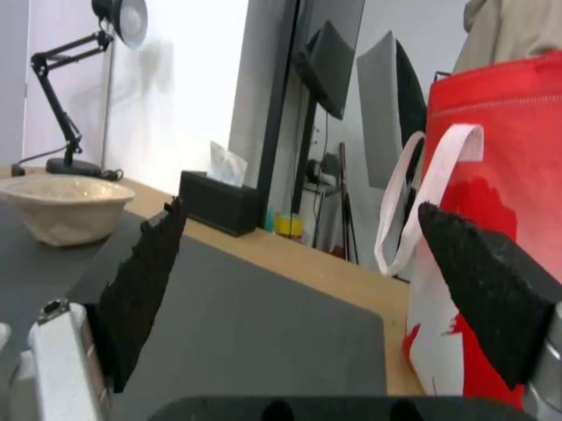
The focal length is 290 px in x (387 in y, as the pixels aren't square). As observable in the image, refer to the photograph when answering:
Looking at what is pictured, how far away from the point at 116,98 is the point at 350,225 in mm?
2369

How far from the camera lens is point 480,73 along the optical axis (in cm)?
22.1

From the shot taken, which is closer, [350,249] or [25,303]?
[25,303]

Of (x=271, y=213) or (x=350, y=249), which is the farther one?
(x=350, y=249)

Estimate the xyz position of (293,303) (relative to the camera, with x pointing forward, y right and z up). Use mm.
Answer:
(516, 19, -123)

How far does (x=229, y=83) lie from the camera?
0.91m

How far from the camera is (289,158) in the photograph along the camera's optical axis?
52.22 inches

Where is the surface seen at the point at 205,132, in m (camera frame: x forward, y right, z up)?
(0.951, -0.259, 0.202)

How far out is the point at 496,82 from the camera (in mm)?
211

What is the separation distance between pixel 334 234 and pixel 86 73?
256.7 cm

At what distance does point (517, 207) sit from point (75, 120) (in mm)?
1334

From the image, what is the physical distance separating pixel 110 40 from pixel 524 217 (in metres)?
1.04

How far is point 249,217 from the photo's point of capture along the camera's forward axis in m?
0.81

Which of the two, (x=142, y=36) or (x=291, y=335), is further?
(x=142, y=36)

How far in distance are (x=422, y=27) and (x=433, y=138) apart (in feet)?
9.59

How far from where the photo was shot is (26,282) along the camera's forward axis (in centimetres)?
38.7

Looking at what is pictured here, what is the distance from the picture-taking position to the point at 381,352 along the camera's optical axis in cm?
44.8

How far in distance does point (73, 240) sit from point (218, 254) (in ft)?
0.85

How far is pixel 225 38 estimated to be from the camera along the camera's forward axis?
0.91 meters

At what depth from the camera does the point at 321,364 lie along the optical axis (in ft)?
1.27

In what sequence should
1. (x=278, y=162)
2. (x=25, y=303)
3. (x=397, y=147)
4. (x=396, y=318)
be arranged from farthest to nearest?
(x=397, y=147), (x=278, y=162), (x=396, y=318), (x=25, y=303)

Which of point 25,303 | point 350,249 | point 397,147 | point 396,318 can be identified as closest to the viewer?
point 25,303

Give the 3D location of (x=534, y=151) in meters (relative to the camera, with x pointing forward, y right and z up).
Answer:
(0.196, 0.174, 0.032)
